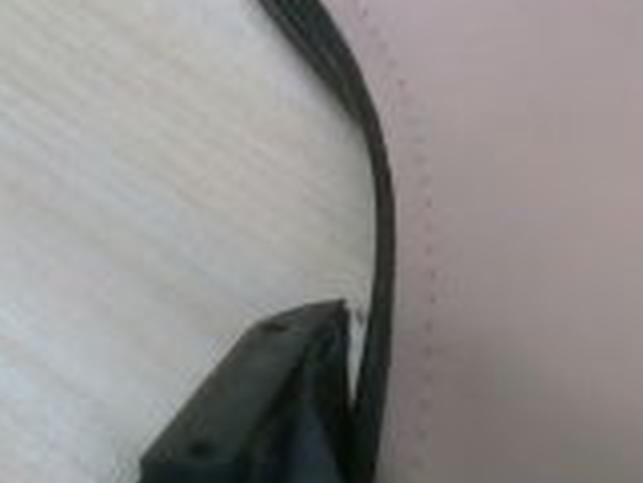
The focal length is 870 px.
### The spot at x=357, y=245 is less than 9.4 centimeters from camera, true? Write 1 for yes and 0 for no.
0

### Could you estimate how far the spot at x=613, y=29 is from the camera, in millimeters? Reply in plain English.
The spot at x=613, y=29 lies at roughly 108 millimeters from the camera.

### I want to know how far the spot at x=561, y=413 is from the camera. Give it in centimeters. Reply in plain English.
Measured from the camera, the spot at x=561, y=413 is 8.3 centimeters away.

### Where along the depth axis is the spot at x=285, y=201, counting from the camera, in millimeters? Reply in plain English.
In camera coordinates, the spot at x=285, y=201 has a depth of 133 millimeters.

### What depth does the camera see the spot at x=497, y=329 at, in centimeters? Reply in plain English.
The range from the camera to the spot at x=497, y=329 is 10.3 centimeters.

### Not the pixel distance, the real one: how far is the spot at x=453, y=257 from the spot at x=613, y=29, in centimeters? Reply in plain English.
Between the spot at x=453, y=257 and the spot at x=613, y=29, the distance is 3.6 centimeters.

